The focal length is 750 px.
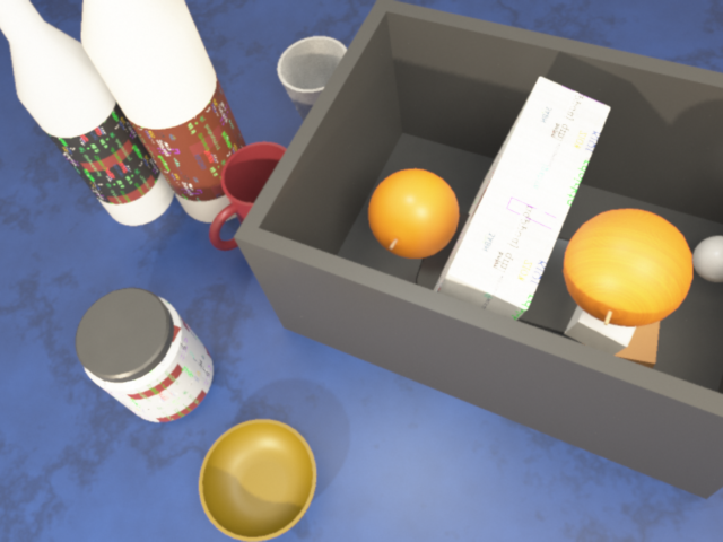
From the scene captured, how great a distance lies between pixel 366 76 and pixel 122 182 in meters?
0.261

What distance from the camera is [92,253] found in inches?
30.66

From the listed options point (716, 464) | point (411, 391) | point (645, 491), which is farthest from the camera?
point (411, 391)

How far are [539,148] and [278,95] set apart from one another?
380 mm

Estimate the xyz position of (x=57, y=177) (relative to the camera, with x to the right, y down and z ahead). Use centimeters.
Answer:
(-34.2, -10.5, 83.4)

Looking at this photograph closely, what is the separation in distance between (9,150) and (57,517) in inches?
17.30

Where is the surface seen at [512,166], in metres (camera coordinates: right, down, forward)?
(0.110, -0.076, 0.553)

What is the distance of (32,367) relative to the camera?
0.724 metres

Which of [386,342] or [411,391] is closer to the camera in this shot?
[386,342]

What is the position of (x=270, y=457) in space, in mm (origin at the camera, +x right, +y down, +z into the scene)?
(-79, 162, 648)

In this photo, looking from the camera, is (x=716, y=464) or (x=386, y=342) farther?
(x=386, y=342)

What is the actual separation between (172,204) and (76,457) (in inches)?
10.82

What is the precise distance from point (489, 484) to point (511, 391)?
9.2 cm

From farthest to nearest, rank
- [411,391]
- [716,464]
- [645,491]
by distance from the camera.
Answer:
[411,391]
[645,491]
[716,464]

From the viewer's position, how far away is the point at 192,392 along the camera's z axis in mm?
657

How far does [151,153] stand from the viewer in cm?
68.8

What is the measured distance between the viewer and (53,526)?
2.125 ft

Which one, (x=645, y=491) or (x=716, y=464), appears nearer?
(x=716, y=464)

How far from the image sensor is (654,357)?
59.3 cm

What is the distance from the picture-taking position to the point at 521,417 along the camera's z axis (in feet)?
2.040

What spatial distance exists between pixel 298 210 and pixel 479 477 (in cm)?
26.5

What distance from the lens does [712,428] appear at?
0.475 metres

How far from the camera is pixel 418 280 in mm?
655
